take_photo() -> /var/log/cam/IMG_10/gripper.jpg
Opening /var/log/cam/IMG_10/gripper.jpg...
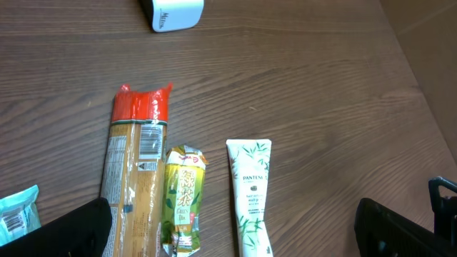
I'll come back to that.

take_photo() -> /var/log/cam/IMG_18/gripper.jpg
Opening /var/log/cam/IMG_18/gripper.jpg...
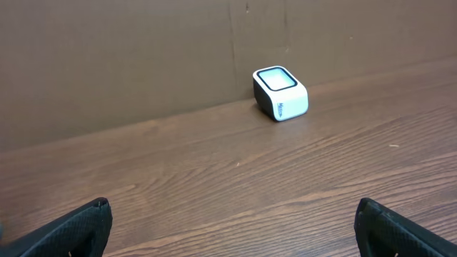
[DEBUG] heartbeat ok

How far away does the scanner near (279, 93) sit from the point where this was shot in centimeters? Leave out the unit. 49.6
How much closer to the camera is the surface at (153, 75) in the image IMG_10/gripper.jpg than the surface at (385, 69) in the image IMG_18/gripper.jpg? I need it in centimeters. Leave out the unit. 34.0
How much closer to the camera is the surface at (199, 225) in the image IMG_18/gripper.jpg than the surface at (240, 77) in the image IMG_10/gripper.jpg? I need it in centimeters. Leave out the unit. 14.4
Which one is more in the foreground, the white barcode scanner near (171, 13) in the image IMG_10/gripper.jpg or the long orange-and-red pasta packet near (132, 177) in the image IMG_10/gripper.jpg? long orange-and-red pasta packet
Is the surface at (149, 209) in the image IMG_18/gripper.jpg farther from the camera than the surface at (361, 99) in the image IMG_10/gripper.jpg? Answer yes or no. no
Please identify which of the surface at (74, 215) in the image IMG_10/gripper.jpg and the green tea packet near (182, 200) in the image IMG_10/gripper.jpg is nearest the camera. surface at (74, 215) in the image IMG_10/gripper.jpg
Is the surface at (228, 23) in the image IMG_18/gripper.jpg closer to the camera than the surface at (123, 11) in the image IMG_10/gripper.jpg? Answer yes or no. no
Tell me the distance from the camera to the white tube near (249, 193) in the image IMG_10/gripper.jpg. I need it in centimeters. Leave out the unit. 34.6
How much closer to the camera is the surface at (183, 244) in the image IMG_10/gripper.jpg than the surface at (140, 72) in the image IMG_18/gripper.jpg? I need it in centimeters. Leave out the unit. 28.9
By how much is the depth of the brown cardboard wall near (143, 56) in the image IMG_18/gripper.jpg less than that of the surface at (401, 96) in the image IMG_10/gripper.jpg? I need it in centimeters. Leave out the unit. 14.9
